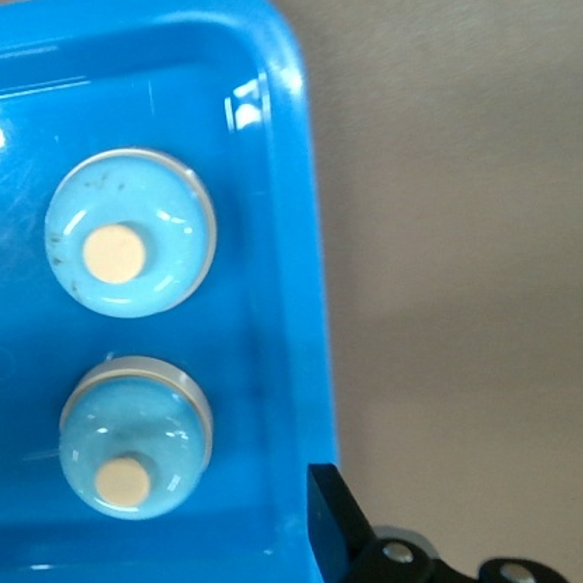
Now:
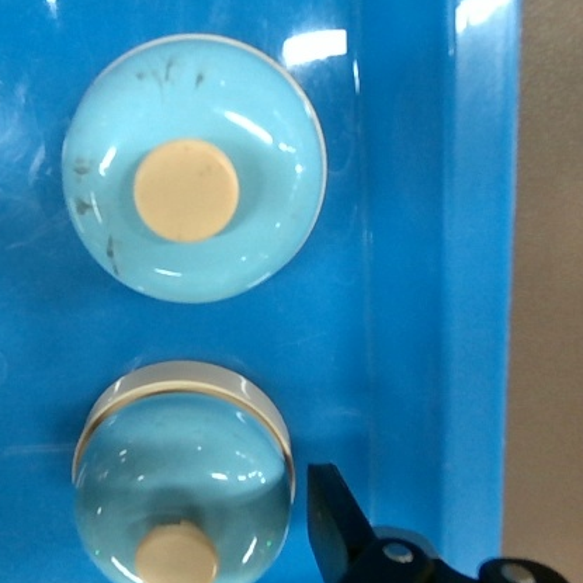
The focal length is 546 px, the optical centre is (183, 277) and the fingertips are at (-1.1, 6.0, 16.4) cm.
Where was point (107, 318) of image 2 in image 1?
[81, 328]
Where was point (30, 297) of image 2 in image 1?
[29, 315]
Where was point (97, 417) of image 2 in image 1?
[75, 394]
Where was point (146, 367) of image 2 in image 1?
[106, 360]
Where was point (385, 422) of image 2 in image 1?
[269, 395]
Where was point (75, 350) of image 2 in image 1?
[61, 350]
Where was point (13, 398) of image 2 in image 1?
[20, 384]
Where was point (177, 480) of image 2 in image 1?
[124, 432]
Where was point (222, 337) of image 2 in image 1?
[157, 339]
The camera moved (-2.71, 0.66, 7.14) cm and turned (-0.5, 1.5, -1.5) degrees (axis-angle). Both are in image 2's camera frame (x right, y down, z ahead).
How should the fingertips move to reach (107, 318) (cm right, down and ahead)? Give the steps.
Same point in image 1: (81, 328)
Lens distortion: small
Without the rotation = (81, 328) rotated by (0.5, -1.5, 1.5) degrees = (65, 321)
Disparity in x = 65 - 107 = -42 px
Pixels from centre = 65 - 183 = -118 px
Depth = (focal length * move right - pixels from centre * move ahead) / disparity = (546 * (-2.71) - (-118) * 7.14) / (-42) = (-1479.66 - (-842.52)) / (-42) = -637.14 / (-42) = 15.2 cm
Right of the camera = (x - centre x) * depth / focal length = (107 - 183) * 15.2 / 546 = -2.1 cm
Down from the camera = (y - centre y) * depth / focal length = (318 - 277) * 15.2 / 546 = 1.1 cm
From the fingertips = (right, down, depth) - fingertips = (-2.1, 1.1, 15.2) - (-1.1, 6.0, 16.4) = (-1.0, -4.9, -1.2) cm
Between the fingers? no
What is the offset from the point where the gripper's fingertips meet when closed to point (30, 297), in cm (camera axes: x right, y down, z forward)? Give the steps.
Same point in image 1: (29, 315)
Lens distortion: small
Without the rotation = (29, 315) rotated by (0.5, -1.5, 1.5) degrees = (13, 306)
Disparity in x = 13 - 30 = -17 px
Pixels from centre = 13 - 183 = -170 px
Depth = (focal length * move right - pixels from centre * move ahead) / disparity = (546 * (-2.71) - (-170) * 7.14) / (-17) = (-1479.66 - (-1213.8)) / (-17) = -265.86 / (-17) = 15.6 cm
Right of the camera = (x - centre x) * depth / focal length = (30 - 183) * 15.6 / 546 = -4.4 cm
Down from the camera = (y - centre y) * depth / focal length = (297 - 277) * 15.6 / 546 = 0.6 cm
From the fingertips = (right, down, depth) - fingertips = (-4.4, 0.6, 15.6) - (-1.1, 6.0, 16.4) = (-3.3, -5.4, -0.8) cm
Between the fingers? no
